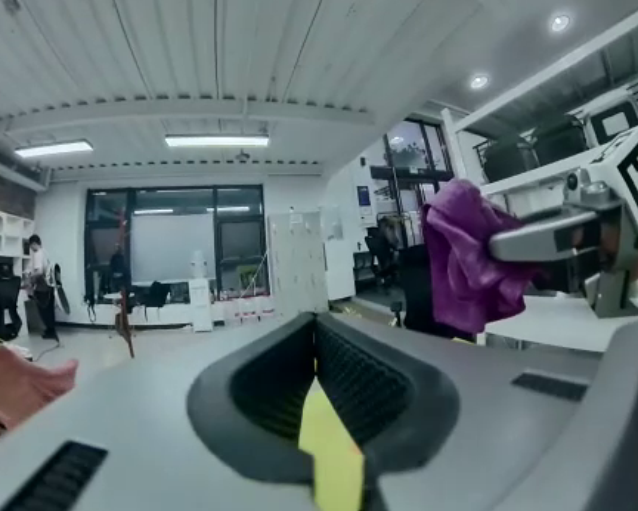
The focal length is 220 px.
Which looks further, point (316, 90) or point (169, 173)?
point (169, 173)

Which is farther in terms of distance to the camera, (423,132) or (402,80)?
(423,132)

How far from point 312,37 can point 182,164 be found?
3248mm

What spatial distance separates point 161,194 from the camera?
356.4cm

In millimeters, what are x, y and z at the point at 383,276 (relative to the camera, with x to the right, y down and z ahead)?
(1181, 414, 4129)

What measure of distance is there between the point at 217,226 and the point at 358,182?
3116 mm

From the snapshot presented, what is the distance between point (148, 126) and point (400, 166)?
573.5 cm

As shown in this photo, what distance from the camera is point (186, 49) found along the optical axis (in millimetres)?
1135

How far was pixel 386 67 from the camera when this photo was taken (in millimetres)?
1672

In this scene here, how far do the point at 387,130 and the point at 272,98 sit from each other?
1602 mm

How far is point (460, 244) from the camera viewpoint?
18.5 centimetres

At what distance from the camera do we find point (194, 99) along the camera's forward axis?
1756 mm

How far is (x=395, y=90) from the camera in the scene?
6.734 feet

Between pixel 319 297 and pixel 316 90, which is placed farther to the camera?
pixel 319 297

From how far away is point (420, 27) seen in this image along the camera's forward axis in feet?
3.809

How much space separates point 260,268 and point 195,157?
2369mm

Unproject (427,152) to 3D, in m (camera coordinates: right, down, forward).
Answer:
(3.396, -3.011, 5.989)

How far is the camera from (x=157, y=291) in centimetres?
344.3

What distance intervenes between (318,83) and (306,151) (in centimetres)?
177.0

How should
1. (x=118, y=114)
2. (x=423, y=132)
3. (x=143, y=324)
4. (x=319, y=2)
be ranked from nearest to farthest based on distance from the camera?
(x=319, y=2) < (x=118, y=114) < (x=143, y=324) < (x=423, y=132)

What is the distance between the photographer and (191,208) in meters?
3.789

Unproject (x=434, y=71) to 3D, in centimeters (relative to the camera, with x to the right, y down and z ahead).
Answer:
(116.8, -169.7, 155.1)

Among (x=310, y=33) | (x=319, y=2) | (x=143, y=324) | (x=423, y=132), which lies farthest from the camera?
(x=423, y=132)
